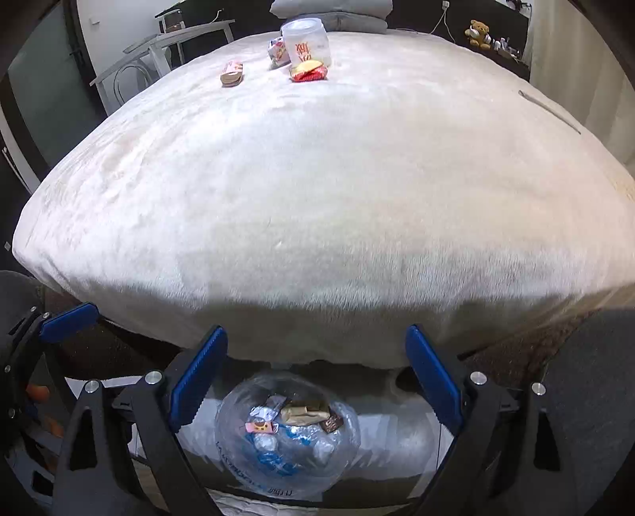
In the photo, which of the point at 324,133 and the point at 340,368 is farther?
the point at 340,368

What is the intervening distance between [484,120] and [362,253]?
0.199 meters

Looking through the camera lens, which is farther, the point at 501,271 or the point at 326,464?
the point at 326,464

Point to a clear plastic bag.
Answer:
[286, 432]

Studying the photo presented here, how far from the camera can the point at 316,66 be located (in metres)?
0.235

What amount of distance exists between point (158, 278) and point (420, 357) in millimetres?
169

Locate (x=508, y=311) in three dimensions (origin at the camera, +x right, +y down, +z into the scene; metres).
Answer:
(0.149, 0.036, 0.140)

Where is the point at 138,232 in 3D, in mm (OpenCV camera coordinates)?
(-140, -25, 156)

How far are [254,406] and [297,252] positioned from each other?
46.4cm

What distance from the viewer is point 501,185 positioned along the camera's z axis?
134 mm

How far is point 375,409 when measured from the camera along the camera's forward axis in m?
0.460

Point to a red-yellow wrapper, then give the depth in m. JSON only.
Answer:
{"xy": [308, 72], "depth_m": 0.233}

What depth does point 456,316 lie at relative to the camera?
14.5cm

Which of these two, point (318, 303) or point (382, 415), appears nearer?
point (318, 303)

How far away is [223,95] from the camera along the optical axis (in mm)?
246

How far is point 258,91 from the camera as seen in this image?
219 mm

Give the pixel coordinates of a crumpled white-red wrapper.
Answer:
[277,49]

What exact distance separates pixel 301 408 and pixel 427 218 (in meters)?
0.422

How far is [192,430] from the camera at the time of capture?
450mm

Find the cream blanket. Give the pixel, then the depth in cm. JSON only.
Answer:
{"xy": [326, 190], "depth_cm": 14.4}

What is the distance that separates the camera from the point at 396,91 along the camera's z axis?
19.3cm

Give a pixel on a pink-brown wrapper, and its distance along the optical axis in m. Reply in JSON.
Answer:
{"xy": [232, 74], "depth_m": 0.269}

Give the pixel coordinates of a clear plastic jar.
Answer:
[306,43]
